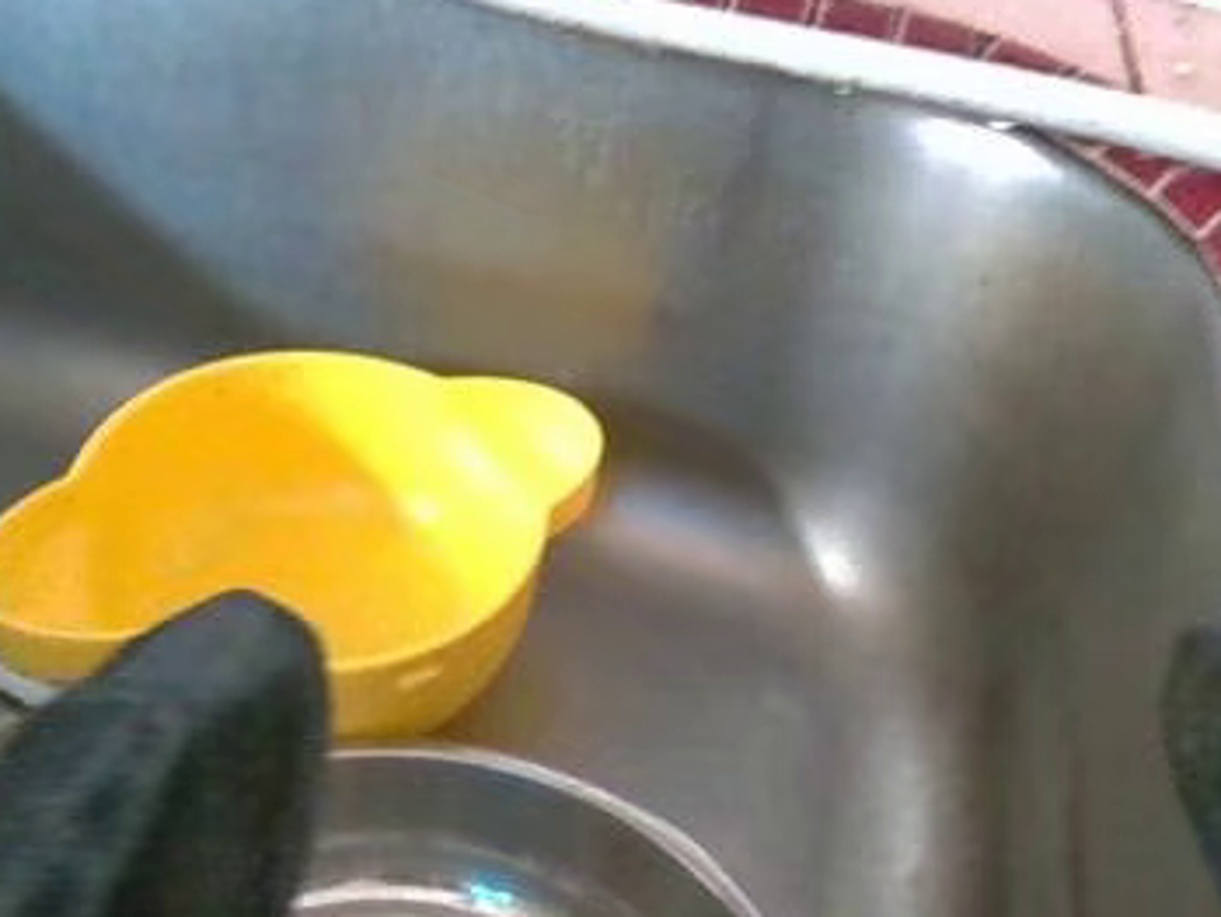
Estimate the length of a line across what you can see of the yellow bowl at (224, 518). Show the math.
Physical size ~ 11.0 cm
Edges: (42, 484), (539, 579)
Size in pixels = sqrt((539 - 42)**2 + (579 - 484)**2) = 506 px
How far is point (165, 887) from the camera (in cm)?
7.2
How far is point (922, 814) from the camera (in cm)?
31.7
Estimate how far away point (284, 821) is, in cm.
9.3
